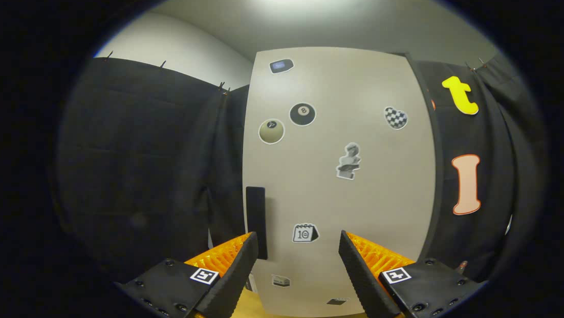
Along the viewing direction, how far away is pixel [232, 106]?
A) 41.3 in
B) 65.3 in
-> A
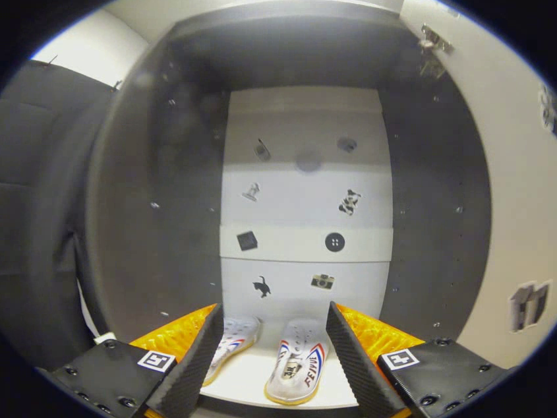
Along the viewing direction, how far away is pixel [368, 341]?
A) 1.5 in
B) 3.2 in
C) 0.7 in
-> B
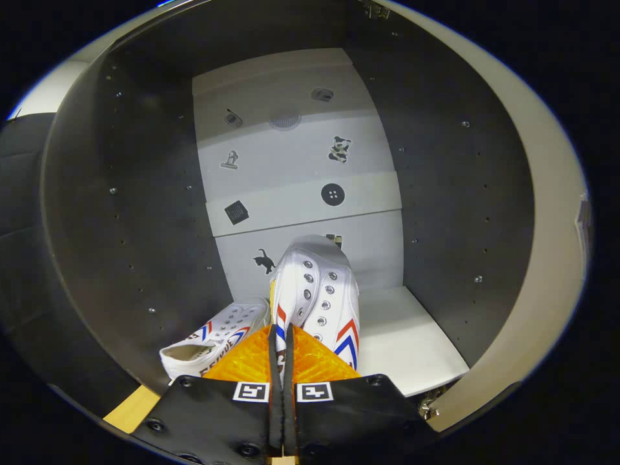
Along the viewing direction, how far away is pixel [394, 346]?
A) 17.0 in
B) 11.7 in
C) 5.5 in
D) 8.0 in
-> D
